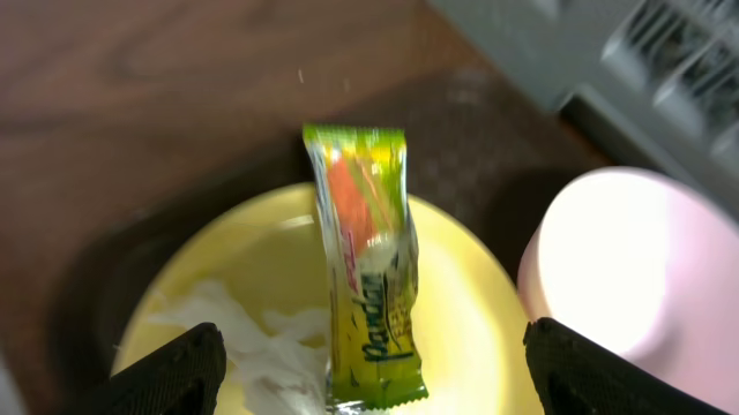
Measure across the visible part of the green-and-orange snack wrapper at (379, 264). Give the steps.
Physical size ≈ 4.2 cm
Opposite edges: (328, 269), (416, 262)
Size in the image = √((416 - 328)² + (269 - 262)²) = 88 px
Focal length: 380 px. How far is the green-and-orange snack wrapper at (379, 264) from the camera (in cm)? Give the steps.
Depth = focal length × physical size / size in the image = 380 × 4.2 / 88 = 18.1 cm
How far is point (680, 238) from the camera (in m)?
0.199
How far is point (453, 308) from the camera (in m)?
0.191
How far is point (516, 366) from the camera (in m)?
0.174
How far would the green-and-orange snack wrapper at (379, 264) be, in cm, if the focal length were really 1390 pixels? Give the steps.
Depth = focal length × physical size / size in the image = 1390 × 4.2 / 88 = 66.3 cm
